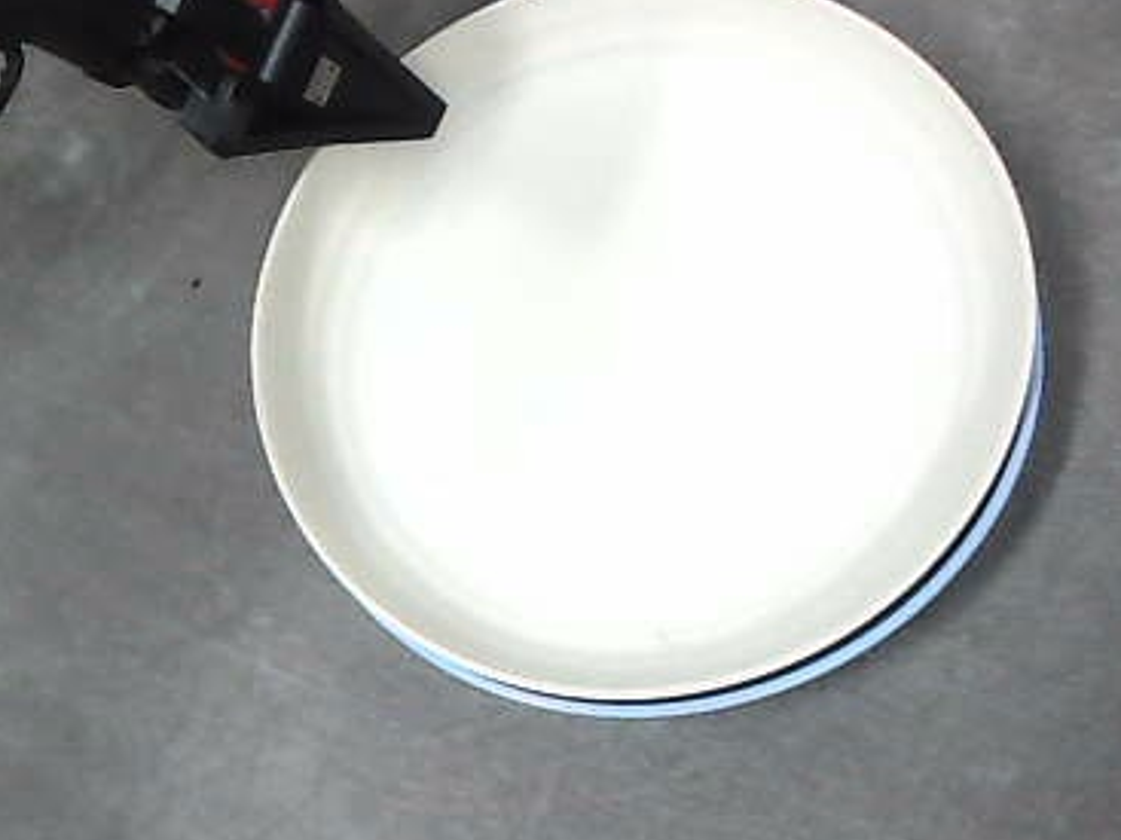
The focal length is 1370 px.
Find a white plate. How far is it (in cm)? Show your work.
Position in the image: (642, 365)
Edge pixels: (384, 617), (914, 55)
Apparent size = √((914 − 384)² + (617 − 55)²) = 772 px
Actual size ≈ 20.7 cm
Depth = focal length × actual size ÷ apparent size = 1370 × 20.7 ÷ 772 = 36.7 cm
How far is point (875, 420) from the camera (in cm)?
36.8
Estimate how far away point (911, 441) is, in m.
0.361
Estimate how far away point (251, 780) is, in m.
0.386
